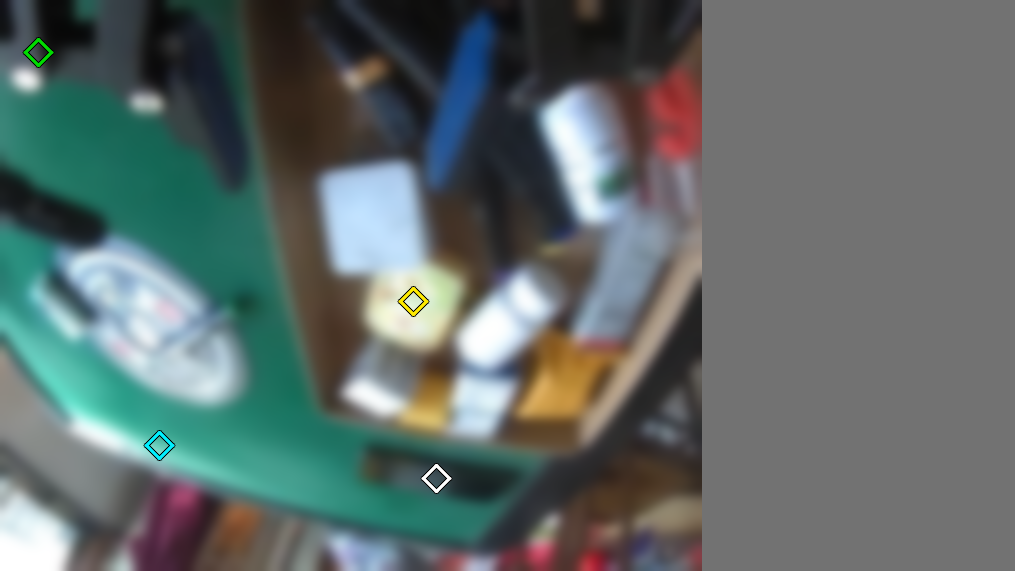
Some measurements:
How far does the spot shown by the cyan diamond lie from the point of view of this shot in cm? 58.9cm
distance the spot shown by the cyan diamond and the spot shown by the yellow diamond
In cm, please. 54.9cm
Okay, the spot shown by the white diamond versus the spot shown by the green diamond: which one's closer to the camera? the spot shown by the green diamond
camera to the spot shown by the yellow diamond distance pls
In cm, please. 22.3cm
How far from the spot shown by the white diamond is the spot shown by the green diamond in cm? 44.3cm
